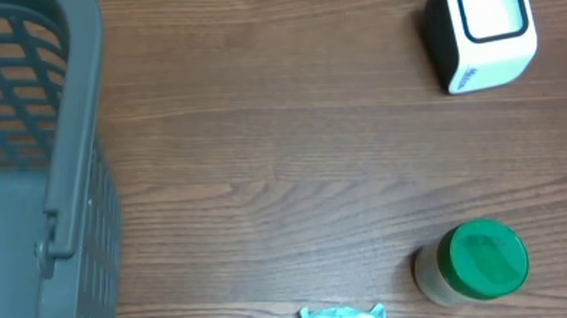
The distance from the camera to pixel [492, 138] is 55 centimetres.
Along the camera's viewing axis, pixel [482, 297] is 40 centimetres out.
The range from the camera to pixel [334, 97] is 55 centimetres.
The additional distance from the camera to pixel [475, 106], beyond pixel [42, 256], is 37 centimetres.
